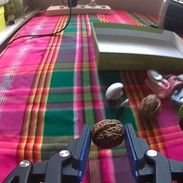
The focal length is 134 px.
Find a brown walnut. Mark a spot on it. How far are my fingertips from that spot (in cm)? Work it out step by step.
Where the fingertips would meet: pixel (106, 128), depth ~ 13.1 cm
Brown walnut: pixel (107, 136), depth ~ 10.4 cm
Forward = object depth - fingertip depth = 10.4 - 13.1 = -2.7 cm
Right of the fingertips ~ 0.1 cm
Down from the fingertips ~ 0.0 cm
Distance = sqrt(forward**2 + right**2 + down**2) = sqrt((-2.7)**2 + 0.1**2 + 0.0**2) = 2.7 cm
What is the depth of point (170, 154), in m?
0.136
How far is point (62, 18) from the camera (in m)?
0.398
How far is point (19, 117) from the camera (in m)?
0.143
